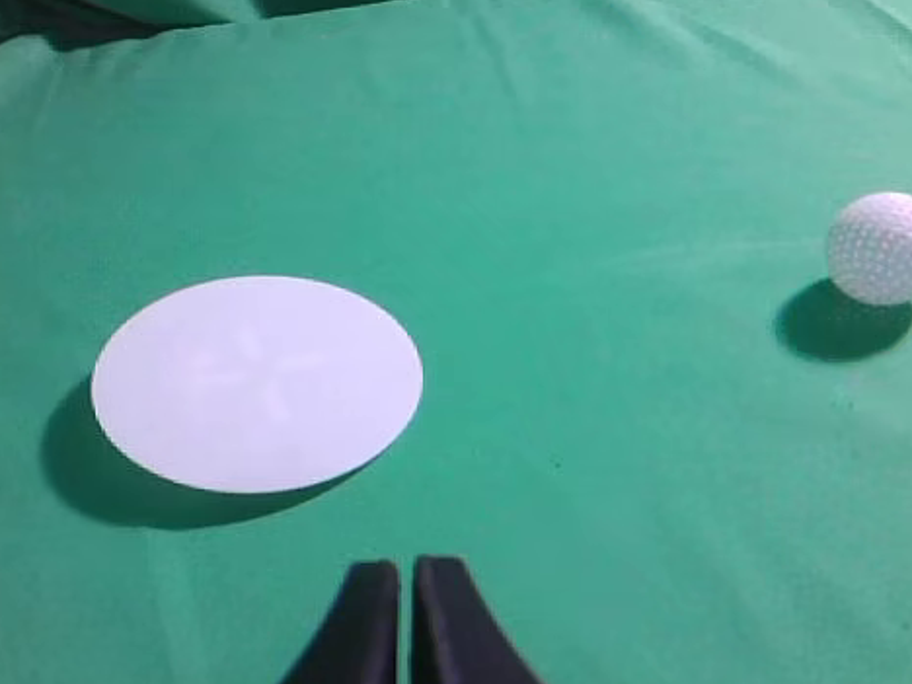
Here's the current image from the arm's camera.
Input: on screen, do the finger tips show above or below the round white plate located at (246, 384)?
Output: Below.
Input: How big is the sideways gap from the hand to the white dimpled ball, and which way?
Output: Right by 16.5cm.
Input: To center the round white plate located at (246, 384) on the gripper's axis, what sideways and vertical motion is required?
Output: Left by 5.6cm, then down by 5.3cm.
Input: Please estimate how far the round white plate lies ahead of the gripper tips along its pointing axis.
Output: 22.1cm.
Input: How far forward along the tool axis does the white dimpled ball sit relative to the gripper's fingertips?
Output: 22.5cm.
